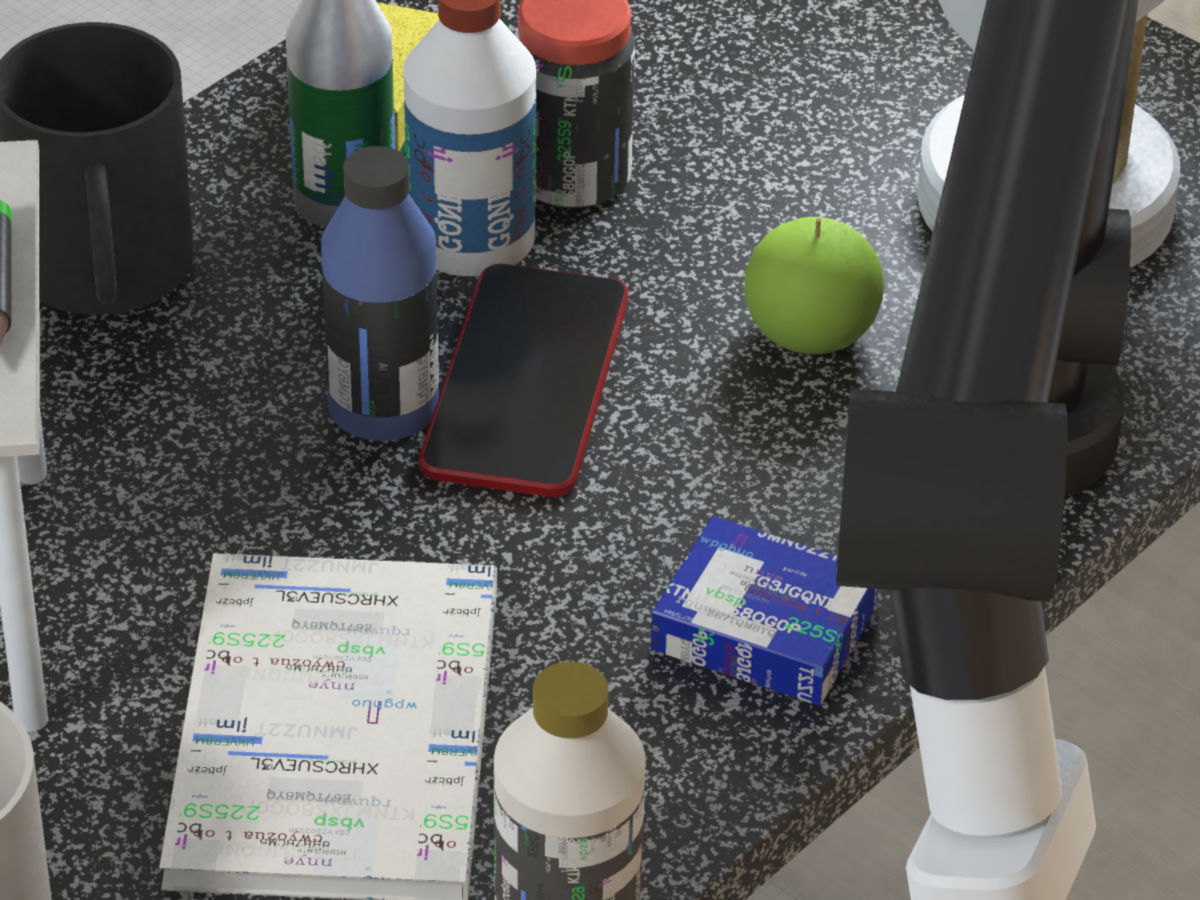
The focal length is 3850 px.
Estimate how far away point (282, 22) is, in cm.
353.0
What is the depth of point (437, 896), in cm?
162.2
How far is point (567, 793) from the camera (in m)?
1.533
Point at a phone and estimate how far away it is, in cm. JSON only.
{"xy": [525, 380], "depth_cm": 185.3}
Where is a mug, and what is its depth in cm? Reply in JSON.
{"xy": [104, 177], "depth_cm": 182.5}
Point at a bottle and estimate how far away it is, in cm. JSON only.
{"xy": [472, 137], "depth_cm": 186.3}
